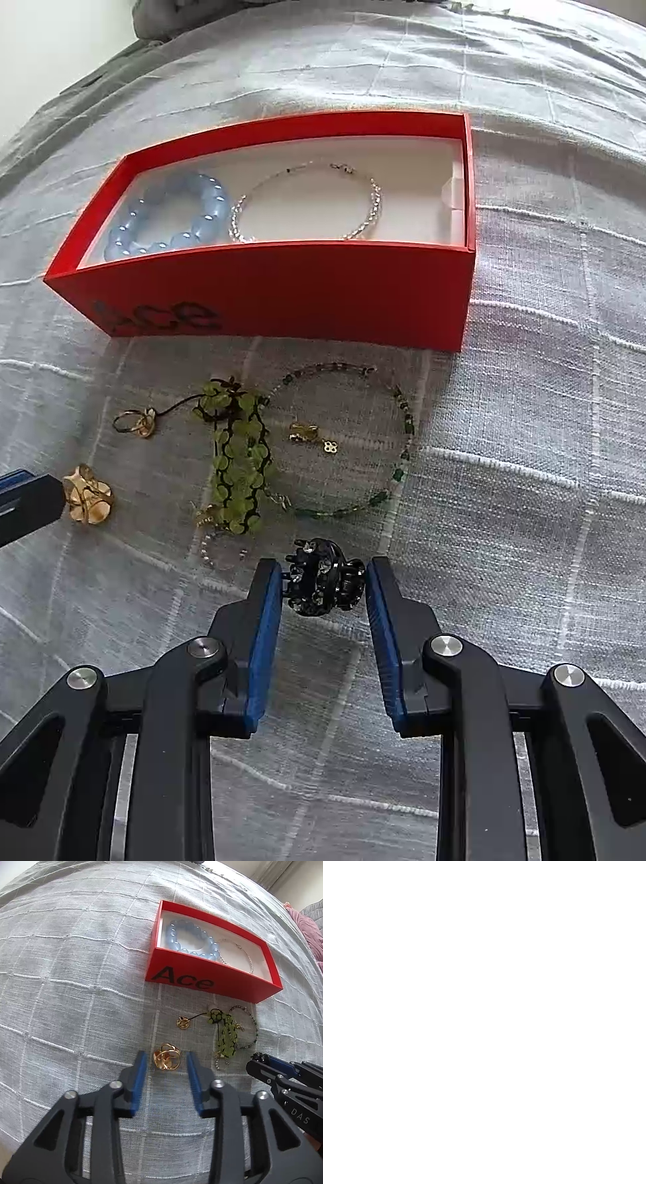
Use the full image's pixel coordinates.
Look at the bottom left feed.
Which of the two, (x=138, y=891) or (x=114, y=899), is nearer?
(x=114, y=899)

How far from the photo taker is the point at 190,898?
0.777 ft

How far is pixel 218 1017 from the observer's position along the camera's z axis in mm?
172

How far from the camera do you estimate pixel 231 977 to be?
15.3cm

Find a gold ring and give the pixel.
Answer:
[167,1059]

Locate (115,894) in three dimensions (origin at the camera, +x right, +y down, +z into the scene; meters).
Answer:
(-0.089, -0.240, 0.203)

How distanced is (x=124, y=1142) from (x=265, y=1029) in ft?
0.814

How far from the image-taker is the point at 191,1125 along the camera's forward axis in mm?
138

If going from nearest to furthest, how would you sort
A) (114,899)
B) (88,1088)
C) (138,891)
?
(88,1088), (114,899), (138,891)

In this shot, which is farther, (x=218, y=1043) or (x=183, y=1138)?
(x=218, y=1043)

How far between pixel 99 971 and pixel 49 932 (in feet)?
0.404

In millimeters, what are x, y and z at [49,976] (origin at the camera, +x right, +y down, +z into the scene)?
(-135, -54, 142)

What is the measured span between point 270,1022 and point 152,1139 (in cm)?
24.4

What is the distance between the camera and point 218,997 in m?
0.192

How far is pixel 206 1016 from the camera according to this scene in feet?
0.587

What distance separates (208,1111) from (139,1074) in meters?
0.047

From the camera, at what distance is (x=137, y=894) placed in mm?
218

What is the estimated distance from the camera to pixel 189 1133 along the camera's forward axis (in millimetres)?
134
